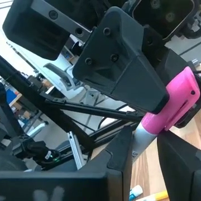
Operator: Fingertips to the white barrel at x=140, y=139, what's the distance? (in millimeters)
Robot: 9 mm
